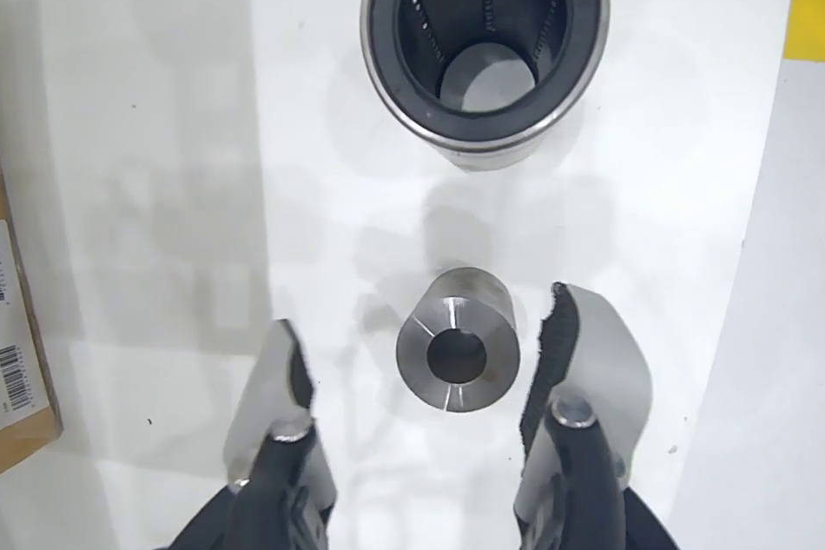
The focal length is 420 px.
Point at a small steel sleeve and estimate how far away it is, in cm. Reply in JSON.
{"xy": [457, 350], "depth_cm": 12.6}
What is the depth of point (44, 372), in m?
0.215
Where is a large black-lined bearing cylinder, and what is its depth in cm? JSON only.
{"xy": [485, 42], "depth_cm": 14.1}
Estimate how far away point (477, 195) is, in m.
0.157
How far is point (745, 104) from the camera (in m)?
0.132
